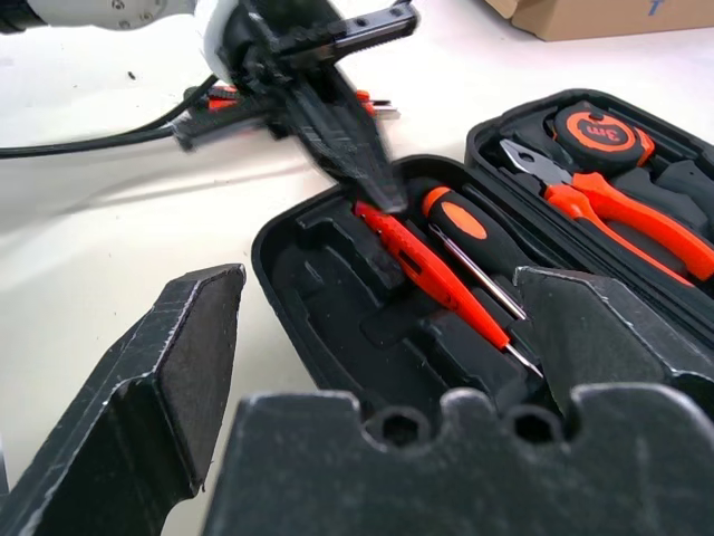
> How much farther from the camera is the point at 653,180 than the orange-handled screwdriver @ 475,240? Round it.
About 0.05 m.
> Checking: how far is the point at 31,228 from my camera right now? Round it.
About 0.26 m.
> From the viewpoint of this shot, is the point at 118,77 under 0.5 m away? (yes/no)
Yes.
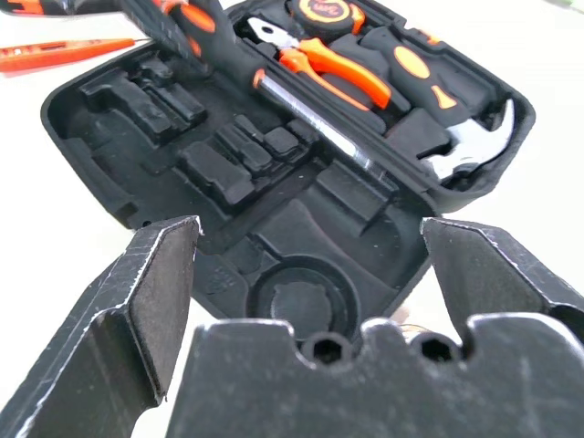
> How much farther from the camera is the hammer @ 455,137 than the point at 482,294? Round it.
About 0.19 m.
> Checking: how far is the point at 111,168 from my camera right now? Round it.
About 0.23 m.
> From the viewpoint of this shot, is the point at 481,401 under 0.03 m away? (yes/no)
No.
